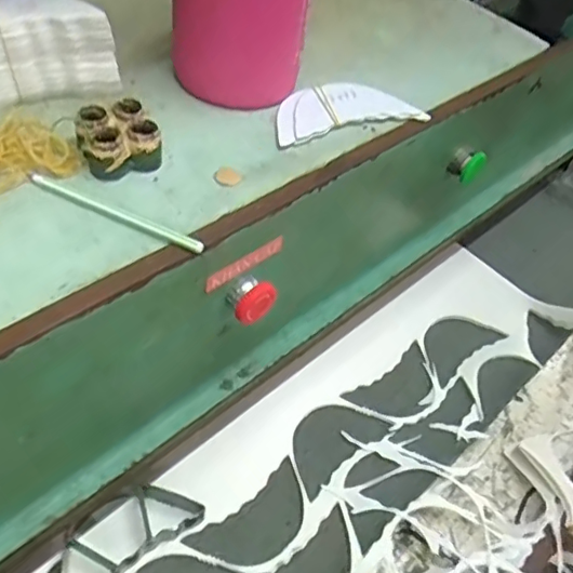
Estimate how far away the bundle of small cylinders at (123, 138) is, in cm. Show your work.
Opposite edges: (75, 137), (161, 137)
True size ≈ 6.7 cm
Size in pixels = 161 - 75 = 86 px
Focal length ≈ 610 px
Depth = focal length · true size / size in pixels = 610 · 6.7 / 86 = 47.5 cm
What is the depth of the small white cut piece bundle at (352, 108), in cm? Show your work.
Opposite edges: (277, 144), (430, 115)
True size ≈ 14.6 cm
Size in pixels = √((430 - 277)² + (144 - 115)²) = 156 px
Depth = focal length · true size / size in pixels = 610 · 14.6 / 156 = 57.1 cm
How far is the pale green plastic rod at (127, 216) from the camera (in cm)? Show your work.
Opposite edges: (28, 177), (204, 249)
True size ≈ 13.5 cm
Size in pixels = √((204 - 28)² + (249 - 177)²) = 190 px
Depth = focal length · true size / size in pixels = 610 · 13.5 / 190 = 43.3 cm
